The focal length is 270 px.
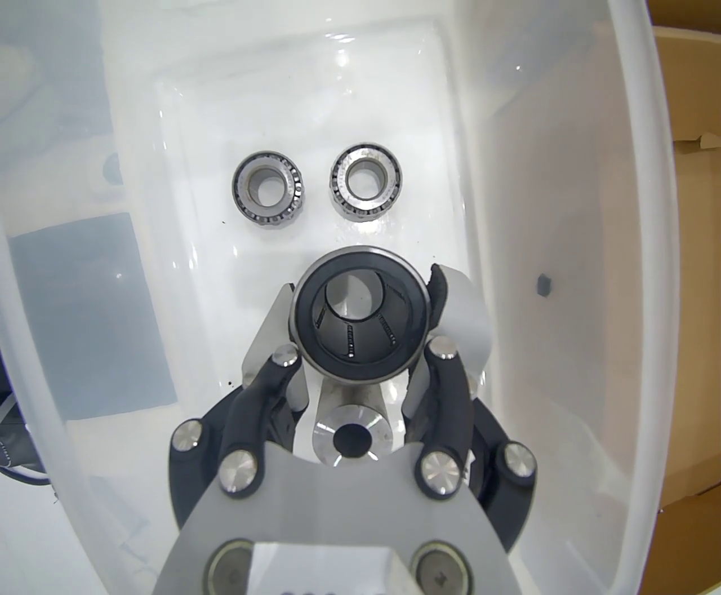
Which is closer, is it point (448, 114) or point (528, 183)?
point (528, 183)

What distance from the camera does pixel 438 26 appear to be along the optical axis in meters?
0.140

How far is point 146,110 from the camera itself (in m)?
0.149

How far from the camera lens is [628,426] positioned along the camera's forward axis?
0.080 metres

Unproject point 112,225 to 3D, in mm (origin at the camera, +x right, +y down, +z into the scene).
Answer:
(-146, -38, 158)

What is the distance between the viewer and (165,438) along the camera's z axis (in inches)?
7.05

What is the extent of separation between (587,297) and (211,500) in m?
0.125

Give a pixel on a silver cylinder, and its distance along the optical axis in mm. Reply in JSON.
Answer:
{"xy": [352, 434], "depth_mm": 122}

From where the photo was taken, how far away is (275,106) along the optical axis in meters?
0.149

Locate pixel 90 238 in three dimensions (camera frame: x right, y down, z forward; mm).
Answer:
(-163, -31, 160)

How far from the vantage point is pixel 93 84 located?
14.6 cm

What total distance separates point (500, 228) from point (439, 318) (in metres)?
0.079

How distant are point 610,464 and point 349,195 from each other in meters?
0.158

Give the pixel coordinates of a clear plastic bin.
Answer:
(631,225)

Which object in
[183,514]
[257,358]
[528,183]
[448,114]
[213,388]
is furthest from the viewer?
[213,388]

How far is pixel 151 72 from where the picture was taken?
14.6 cm

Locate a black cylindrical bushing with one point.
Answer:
(360,312)

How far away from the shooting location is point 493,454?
0.071 metres

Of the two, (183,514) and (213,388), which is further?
(213,388)

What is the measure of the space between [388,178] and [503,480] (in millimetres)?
132
